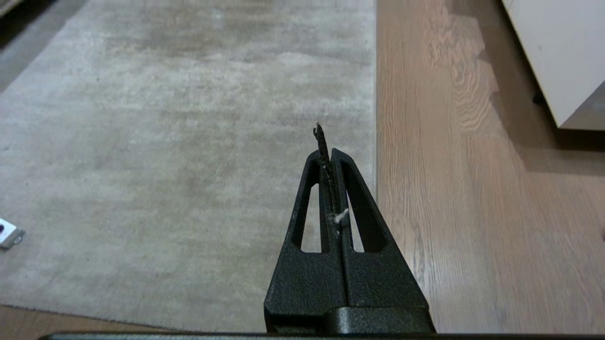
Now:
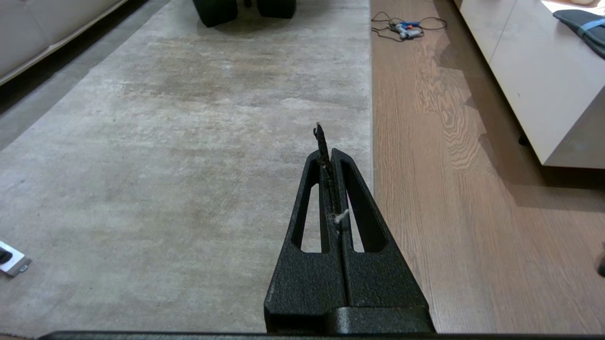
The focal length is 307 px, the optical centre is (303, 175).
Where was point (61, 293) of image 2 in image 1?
[59, 264]
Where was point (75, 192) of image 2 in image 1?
[63, 160]
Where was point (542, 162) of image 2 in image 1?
[559, 125]
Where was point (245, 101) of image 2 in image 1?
[238, 56]
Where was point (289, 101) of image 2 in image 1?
[286, 56]
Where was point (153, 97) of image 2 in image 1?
[138, 53]
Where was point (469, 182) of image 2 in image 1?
[477, 145]
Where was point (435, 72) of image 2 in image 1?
[446, 21]
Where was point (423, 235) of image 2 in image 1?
[427, 202]
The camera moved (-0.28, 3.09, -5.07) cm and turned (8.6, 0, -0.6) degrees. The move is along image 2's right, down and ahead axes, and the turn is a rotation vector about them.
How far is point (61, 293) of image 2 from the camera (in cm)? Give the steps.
Same point in image 1: (59, 264)
Lens distortion: small
Without the rotation = (59, 264) rotated by (-8.6, 0, 0.6) degrees = (44, 314)
Disparity in y = 314 - 293 = 21 px
Pixels from centre = 314 - 175 = 139 px
Depth = (focal length · move down - pixels from centre · move ahead) / disparity = (307 · 3.09 - 139 · (-5.07)) / 21 = (948.63 - (-704.73)) / 21 = 1653.36 / 21 = 78.7 cm
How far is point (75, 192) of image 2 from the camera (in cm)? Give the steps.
Same point in image 1: (63, 160)
Lens distortion: small
Without the rotation = (63, 160) rotated by (-8.6, 0, 0.6) degrees = (62, 204)
Disparity in x = 62 - 75 = -13 px
Pixels from centre = 62 - 303 = -241 px
Depth = (focal length · move right - pixels from centre · move ahead) / disparity = (307 · (-0.28) - (-241) · (-5.07)) / (-13) = (-85.96 - 1221.87) / (-13) = -1307.83 / (-13) = 100.6 cm
